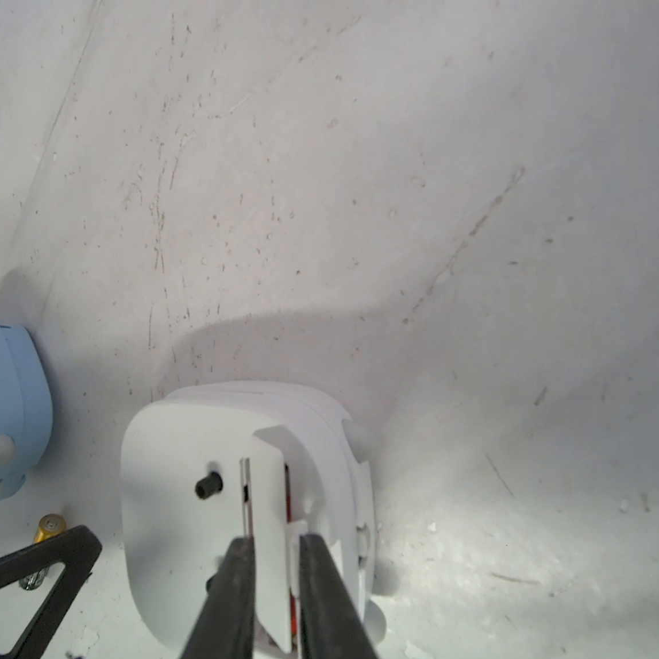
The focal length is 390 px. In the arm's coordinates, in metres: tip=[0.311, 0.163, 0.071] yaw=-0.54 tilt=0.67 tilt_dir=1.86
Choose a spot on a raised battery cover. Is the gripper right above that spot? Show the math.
Raised battery cover: pixel (269, 494)
Where the gripper would land: (308, 523)
Error right in the picture ~ -0.013 m
Error up in the picture ~ 0.005 m
Picture right, in the arm's axes = (cos(yaw), sin(yaw)) = (cos(-0.54), sin(-0.54)) = (0.858, -0.514)
Picture up, in the arm's axes = (-sin(yaw), cos(yaw)) = (0.514, 0.858)
Move = error right * picture right + error up * picture up = -0.013 * (0.858, -0.514) + 0.005 * (0.514, 0.858) = (-0.009, 0.011) m
Target = tip + move = (0.311, 0.163) + (-0.009, 0.011) = (0.302, 0.174) m
Length of the move = sqrt((-0.009)**2 + 0.011**2) = 0.014 m
Lined up (within 0.02 m)? 0.014 < 0.02, so yes
